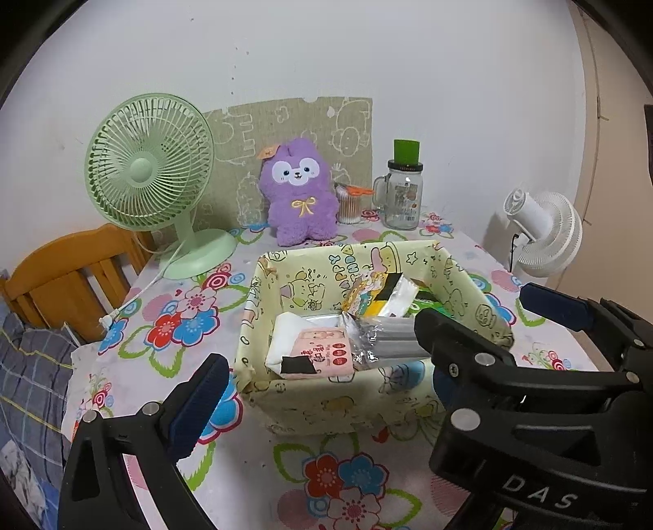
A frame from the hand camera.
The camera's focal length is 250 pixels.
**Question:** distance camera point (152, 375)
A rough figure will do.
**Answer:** 9 inches

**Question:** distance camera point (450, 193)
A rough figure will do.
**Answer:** 24 inches

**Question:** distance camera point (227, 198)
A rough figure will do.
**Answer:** 20 inches

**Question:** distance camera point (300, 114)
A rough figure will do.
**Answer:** 17 inches

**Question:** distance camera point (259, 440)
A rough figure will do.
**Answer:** 7 inches

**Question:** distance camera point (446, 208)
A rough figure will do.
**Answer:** 25 inches

